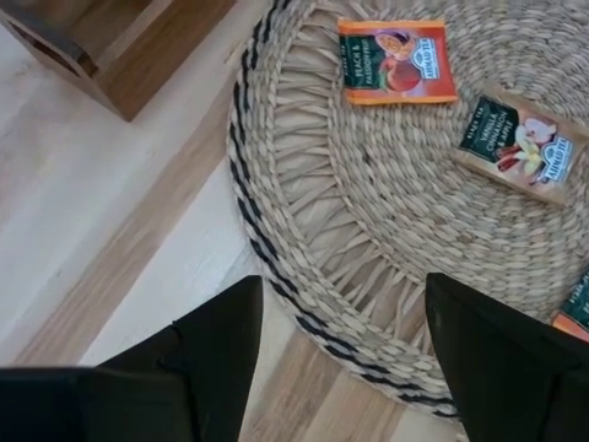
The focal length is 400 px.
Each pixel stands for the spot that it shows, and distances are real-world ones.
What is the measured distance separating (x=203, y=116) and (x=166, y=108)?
25 millimetres

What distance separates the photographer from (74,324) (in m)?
0.23

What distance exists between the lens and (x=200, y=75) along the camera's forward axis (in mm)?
268

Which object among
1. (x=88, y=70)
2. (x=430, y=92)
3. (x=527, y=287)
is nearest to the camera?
(x=88, y=70)

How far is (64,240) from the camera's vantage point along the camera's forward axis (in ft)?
0.80

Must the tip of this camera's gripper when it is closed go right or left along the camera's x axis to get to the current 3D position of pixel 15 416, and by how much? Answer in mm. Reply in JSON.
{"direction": "left", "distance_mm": 40}

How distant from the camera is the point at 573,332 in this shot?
0.743ft

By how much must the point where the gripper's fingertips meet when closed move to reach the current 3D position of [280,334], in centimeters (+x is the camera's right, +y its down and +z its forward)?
(-2.3, 4.6, 12.3)

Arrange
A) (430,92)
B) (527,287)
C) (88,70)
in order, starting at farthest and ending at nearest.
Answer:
(430,92), (527,287), (88,70)

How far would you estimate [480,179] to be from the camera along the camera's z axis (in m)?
0.25

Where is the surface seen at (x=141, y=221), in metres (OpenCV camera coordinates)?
(-0.093, 0.000, 0.246)

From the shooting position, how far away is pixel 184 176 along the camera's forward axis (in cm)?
25.3

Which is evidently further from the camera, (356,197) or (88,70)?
(356,197)

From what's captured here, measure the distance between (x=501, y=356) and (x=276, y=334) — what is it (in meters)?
0.17

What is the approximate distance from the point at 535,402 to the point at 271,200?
0.20 metres

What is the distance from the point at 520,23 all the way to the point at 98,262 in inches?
12.85

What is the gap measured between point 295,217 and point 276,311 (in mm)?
57

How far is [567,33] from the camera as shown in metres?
0.28

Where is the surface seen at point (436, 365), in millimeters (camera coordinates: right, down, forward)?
(83, 84, 228)

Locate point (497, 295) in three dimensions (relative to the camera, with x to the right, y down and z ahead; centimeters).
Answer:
(12.1, 4.4, 23.1)

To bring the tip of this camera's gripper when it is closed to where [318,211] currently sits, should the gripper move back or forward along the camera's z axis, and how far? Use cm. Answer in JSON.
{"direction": "forward", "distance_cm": 13.8}

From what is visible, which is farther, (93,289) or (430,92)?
(430,92)

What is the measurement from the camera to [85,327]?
9.11 inches

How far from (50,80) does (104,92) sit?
0.07m

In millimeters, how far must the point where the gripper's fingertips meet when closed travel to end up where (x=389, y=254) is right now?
139

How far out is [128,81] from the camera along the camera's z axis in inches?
9.34

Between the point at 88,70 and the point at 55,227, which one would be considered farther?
the point at 55,227
